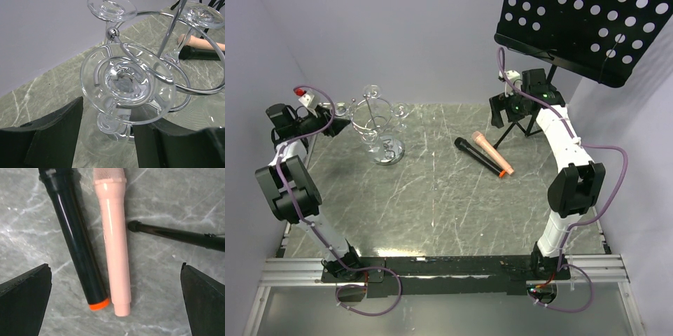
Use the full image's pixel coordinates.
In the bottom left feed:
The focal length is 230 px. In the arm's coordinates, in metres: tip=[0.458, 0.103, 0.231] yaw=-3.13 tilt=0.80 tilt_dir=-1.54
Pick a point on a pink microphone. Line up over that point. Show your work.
Pink microphone: pixel (114, 237)
Spot straight below the gripper: (122, 245)
Gap right in the image ≈ -0.013 m
Gap up in the image ≈ 0.012 m
Image right, in the arm's axes = (cos(yaw), sin(yaw)) = (cos(-3.13), sin(-3.13)) = (-1.000, -0.012)
Image up, in the arm's axes = (-sin(yaw), cos(yaw)) = (0.012, -1.000)
Move = gap right × image right + gap up × image up = -0.013 × (-1.000, -0.012) + 0.012 × (0.012, -1.000) = (0.013, -0.012) m
Goal = tip + move = (0.458, 0.103) + (0.013, -0.012) = (0.471, 0.091) m
Distance to move = √(0.013² + (-0.012)²) = 0.018 m
Already lined up (within 0.02 m)? 0.018 < 0.02, so yes
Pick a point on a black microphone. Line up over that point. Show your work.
Black microphone: pixel (74, 232)
Spot straight below the gripper: (122, 245)
Gap right in the image ≈ -0.070 m
Gap up in the image ≈ 0.020 m
Image right, in the arm's axes = (cos(yaw), sin(yaw)) = (cos(-3.13), sin(-3.13)) = (-1.000, -0.012)
Image up, in the arm's axes = (-sin(yaw), cos(yaw)) = (0.012, -1.000)
Move = gap right × image right + gap up × image up = -0.070 × (-1.000, -0.012) + 0.020 × (0.012, -1.000) = (0.070, -0.019) m
Goal = tip + move = (0.458, 0.103) + (0.070, -0.019) = (0.528, 0.084) m
Distance to move = √(0.070² + (-0.019)²) = 0.073 m
Already lined up (within 0.02 m)? 0.073 ≥ 0.02, so no
